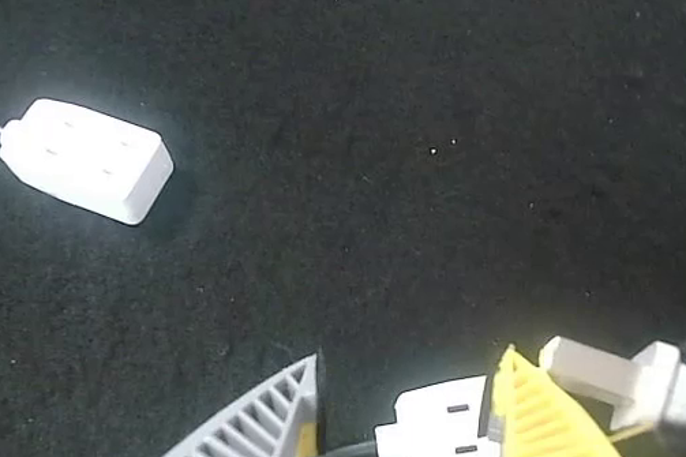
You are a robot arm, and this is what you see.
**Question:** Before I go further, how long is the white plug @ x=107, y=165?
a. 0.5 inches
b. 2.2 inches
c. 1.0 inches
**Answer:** b

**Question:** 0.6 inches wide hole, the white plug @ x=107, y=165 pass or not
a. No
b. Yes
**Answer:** a

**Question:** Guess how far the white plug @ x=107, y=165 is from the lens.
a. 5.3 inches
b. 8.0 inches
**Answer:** b

